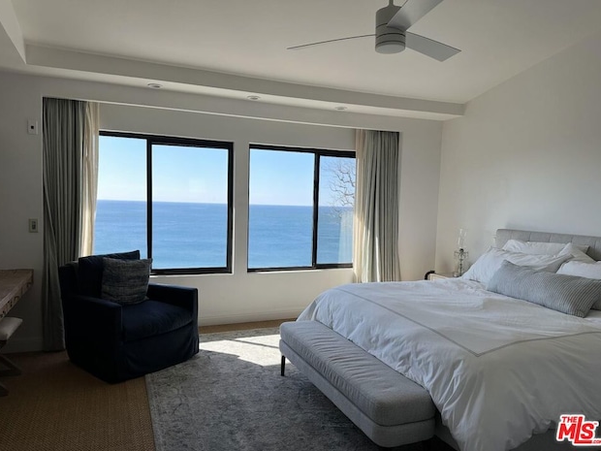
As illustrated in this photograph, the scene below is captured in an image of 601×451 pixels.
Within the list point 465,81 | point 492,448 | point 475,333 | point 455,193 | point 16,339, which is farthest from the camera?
point 455,193

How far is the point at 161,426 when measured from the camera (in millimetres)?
2699

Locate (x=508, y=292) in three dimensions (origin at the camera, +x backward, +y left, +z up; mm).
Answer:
(-3496, -1674, -538)

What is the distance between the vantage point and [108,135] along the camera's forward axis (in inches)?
172

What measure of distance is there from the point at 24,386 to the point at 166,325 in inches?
42.1

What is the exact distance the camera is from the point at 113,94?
4051 millimetres

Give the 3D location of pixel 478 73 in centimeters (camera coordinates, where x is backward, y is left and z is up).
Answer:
(-441, -181, 155)

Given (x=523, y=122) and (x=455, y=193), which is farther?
(x=455, y=193)

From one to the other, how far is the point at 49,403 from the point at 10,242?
1.63m

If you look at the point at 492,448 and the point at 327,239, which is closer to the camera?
the point at 492,448

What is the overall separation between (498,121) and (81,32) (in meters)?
4.13

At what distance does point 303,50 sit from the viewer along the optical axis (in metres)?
3.76

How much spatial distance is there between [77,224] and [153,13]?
2.08 meters

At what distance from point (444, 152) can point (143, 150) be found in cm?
366

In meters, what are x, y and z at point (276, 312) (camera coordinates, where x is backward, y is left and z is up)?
(-5.10, 0.28, -1.03)

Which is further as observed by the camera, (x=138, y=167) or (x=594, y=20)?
(x=138, y=167)

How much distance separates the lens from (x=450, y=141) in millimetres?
5490

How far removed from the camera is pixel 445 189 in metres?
5.58

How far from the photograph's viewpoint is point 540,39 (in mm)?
3809

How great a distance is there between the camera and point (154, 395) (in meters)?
3.11

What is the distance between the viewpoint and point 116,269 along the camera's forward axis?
12.2 ft

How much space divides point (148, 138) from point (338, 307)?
8.94 feet

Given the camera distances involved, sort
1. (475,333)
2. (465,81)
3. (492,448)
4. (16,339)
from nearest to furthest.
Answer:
(492,448) < (475,333) < (16,339) < (465,81)
